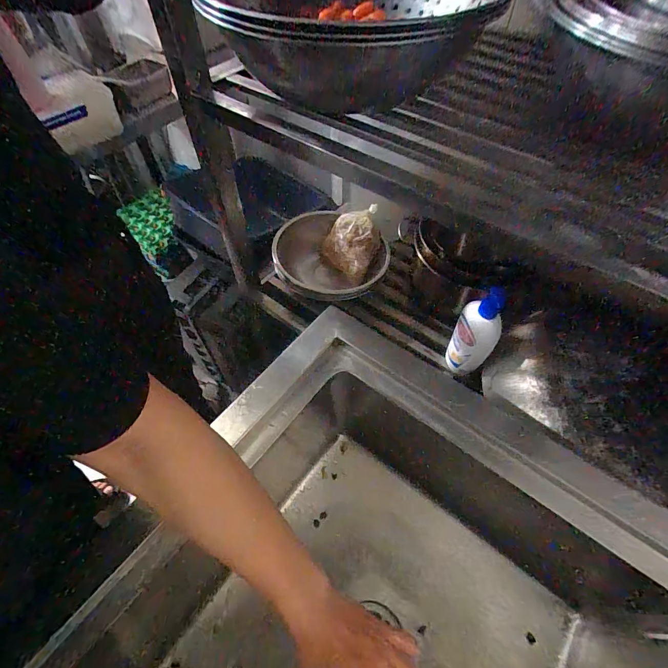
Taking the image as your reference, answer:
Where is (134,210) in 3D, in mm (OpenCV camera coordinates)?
(-718, -445, 1331)

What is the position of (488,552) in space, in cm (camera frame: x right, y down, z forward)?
(26.8, 38.1, 64.3)

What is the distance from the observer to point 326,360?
56.1cm

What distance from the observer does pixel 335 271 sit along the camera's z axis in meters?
0.875

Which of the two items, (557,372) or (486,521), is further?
(486,521)

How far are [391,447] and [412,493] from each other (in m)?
0.092

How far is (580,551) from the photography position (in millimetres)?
599

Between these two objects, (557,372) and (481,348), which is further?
(481,348)

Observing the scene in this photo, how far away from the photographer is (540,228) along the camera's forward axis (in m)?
0.628

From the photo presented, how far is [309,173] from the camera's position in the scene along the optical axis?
0.822 metres

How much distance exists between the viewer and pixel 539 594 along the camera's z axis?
60.4 centimetres

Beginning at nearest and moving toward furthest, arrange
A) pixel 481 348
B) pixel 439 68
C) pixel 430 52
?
1. pixel 430 52
2. pixel 439 68
3. pixel 481 348

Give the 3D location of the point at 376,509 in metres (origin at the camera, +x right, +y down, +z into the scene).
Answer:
(0.082, 0.335, 0.706)

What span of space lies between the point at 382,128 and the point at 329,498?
25.40 inches

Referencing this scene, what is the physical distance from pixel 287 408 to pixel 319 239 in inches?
18.83

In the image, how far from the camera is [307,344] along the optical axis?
1.870 feet

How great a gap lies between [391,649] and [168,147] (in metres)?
0.904

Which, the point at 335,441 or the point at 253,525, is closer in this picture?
the point at 253,525

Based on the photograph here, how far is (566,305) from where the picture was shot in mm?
617

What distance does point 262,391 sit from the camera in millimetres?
522

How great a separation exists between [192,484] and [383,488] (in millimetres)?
486

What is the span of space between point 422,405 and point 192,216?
27.70 inches

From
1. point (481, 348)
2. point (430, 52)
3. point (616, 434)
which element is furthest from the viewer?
point (481, 348)
